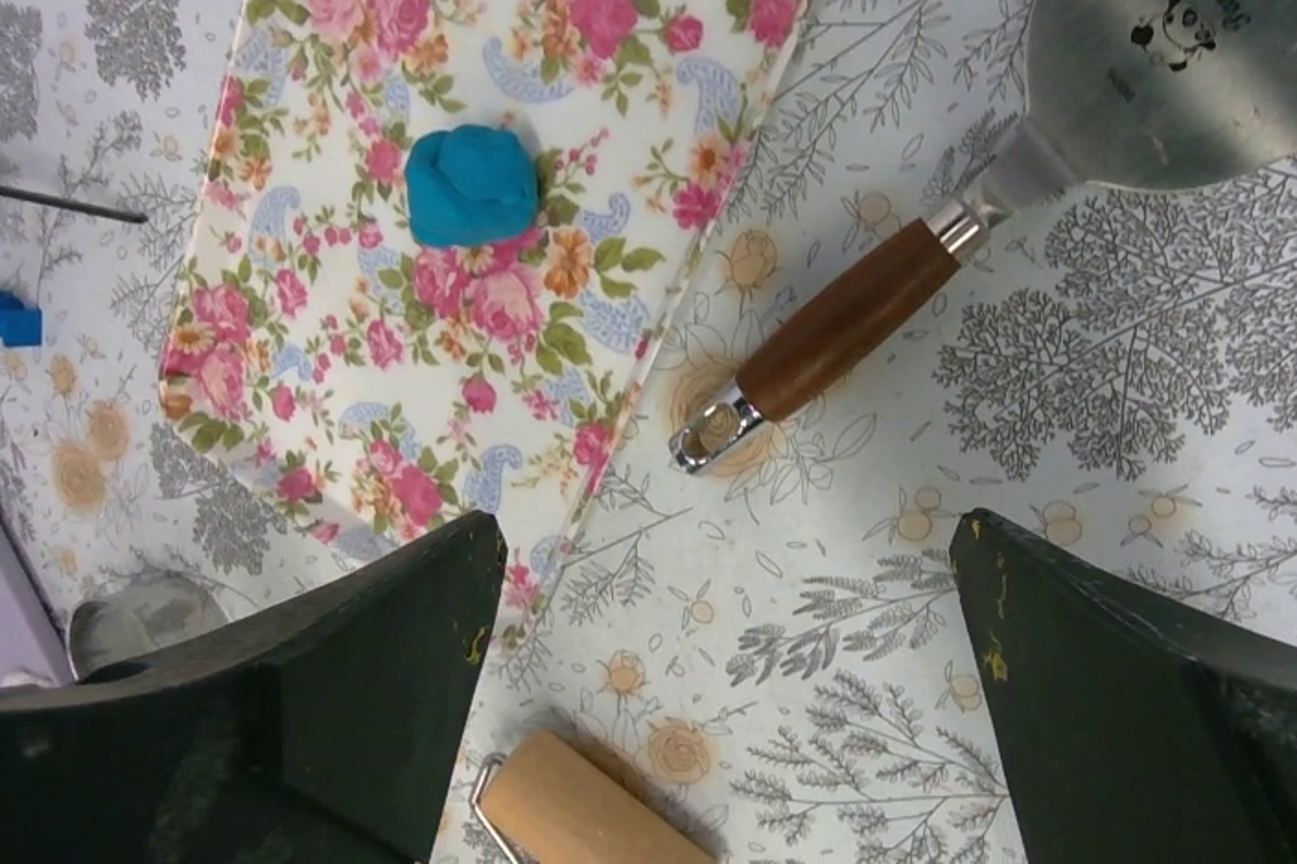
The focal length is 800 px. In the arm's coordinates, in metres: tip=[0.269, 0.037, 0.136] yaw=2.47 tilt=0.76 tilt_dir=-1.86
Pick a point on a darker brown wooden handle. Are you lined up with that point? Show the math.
Darker brown wooden handle: at (857, 312)
Going straight down, the gripper lands at: (864, 418)
Error right in the image ≈ 0.001 m
Error up in the image ≈ 0.037 m
Image right, in the arm's axes = (cos(yaw), sin(yaw)) = (cos(2.47), sin(2.47)) = (-0.783, 0.622)
Image up, in the arm's axes = (-sin(yaw), cos(yaw)) = (-0.622, -0.783)
Move = error right × image right + error up × image up = 0.001 × (-0.783, 0.622) + 0.037 × (-0.622, -0.783) = (-0.024, -0.028) m
New position = tip + move = (0.269, 0.037) + (-0.024, -0.028) = (0.245, 0.009) m
Length of the move = √((-0.024)² + (-0.028)²) = 0.037 m
Lined up (within 0.02 m)? 0.037 ≥ 0.02, so no
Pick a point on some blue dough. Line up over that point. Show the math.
Blue dough: at (472, 177)
Going straight down, the gripper lands at: (864, 418)
Error right in the image ≈ -0.127 m
Error up in the image ≈ 0.081 m
Image right, in the arm's axes = (cos(yaw), sin(yaw)) = (cos(2.47), sin(2.47)) = (-0.783, 0.622)
Image up, in the arm's axes = (-sin(yaw), cos(yaw)) = (-0.622, -0.783)
Move = error right × image right + error up × image up = -0.127 × (-0.783, 0.622) + 0.081 × (-0.622, -0.783) = (0.049, -0.142) m
New position = tip + move = (0.269, 0.037) + (0.049, -0.142) = (0.318, -0.105) m
Length of the move = √(0.049² + (-0.142)²) = 0.150 m
Lined up to begin with (within 0.02 m)? 0.150 ≥ 0.02, so no
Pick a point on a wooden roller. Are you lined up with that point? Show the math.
Wooden roller: at (553, 804)
Going straight down, the gripper lands at: (864, 418)
Error right in the image ≈ -0.111 m
Error up in the image ≈ -0.152 m
Image right, in the arm's axes = (cos(yaw), sin(yaw)) = (cos(2.47), sin(2.47)) = (-0.783, 0.622)
Image up, in the arm's axes = (-sin(yaw), cos(yaw)) = (-0.622, -0.783)
Move = error right × image right + error up × image up = -0.111 × (-0.783, 0.622) + (-0.152) × (-0.622, -0.783) = (0.181, 0.050) m
New position = tip + move = (0.269, 0.037) + (0.181, 0.050) = (0.450, 0.087) m
Length of the move = √(0.181² + 0.050²) = 0.188 m
Lined up (within 0.02 m)? 0.188 ≥ 0.02, so no
